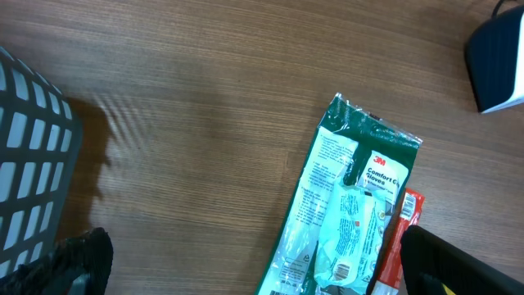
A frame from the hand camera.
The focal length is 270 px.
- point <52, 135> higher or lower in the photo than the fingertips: higher
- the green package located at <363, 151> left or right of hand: right
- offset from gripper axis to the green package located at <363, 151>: 12.3 cm right, 7.4 cm down
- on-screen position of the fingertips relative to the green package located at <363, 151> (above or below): below
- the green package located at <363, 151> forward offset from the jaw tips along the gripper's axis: 22.0 cm
